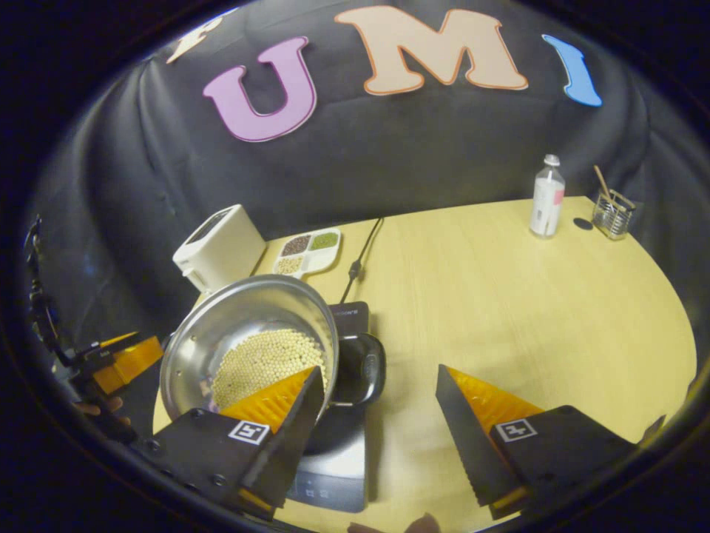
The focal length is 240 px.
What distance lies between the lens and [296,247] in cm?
57.2

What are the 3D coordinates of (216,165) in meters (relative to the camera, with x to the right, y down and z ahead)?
(-0.357, -0.286, 0.469)

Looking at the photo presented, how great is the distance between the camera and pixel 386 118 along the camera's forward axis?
0.396 meters

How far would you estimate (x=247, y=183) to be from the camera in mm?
516

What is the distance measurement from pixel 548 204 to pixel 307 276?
1.698 ft

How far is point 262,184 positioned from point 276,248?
0.648 feet

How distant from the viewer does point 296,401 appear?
0.319ft

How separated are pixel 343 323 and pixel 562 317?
0.330 m

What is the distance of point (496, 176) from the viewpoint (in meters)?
0.456

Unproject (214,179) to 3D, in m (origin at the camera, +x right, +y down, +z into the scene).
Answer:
(-0.372, -0.255, 0.500)

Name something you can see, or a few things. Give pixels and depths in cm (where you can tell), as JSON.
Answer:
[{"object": "wooden table", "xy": [535, 311], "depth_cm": 27.5}, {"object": "black cable", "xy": [356, 264]}, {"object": "pot", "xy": [231, 326], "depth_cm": 28.5}, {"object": "wire holder", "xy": [612, 215]}, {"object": "cooktop", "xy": [335, 466]}, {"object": "bottle", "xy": [546, 196], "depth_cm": 31.1}]

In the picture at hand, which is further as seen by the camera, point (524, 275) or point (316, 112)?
point (316, 112)

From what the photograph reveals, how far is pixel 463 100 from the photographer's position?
329 mm

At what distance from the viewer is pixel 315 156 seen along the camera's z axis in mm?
479

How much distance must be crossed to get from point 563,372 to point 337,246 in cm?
49.9

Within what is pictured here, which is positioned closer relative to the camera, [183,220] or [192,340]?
[192,340]

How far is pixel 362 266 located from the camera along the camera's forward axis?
0.477m

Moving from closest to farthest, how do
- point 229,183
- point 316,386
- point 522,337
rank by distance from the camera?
point 316,386
point 522,337
point 229,183
